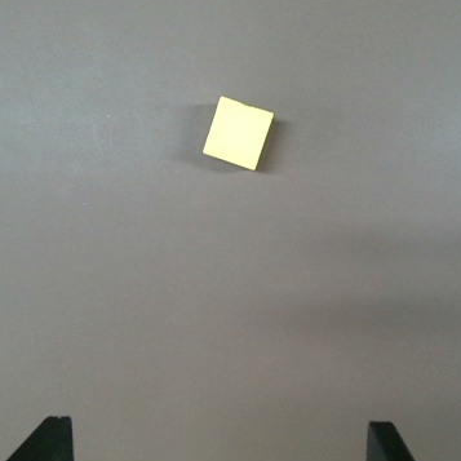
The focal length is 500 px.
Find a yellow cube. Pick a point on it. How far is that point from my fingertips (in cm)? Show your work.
Where the fingertips would meet: pixel (220, 447), depth ≈ 16.4 cm
Yellow cube: pixel (238, 133), depth ≈ 53.1 cm
Ahead = object depth - fingertip depth = 53.1 - 16.4 = 36.7 cm
Right of the fingertips ≈ -0.4 cm
Down from the fingertips ≈ -19.5 cm
Straight-line distance = √(ahead² + right² + down²) = √(36.7² + (-0.4)² + (-19.5)²) = 41.6 cm
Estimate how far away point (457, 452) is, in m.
0.666
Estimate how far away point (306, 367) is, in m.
0.640
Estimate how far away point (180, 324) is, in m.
0.626
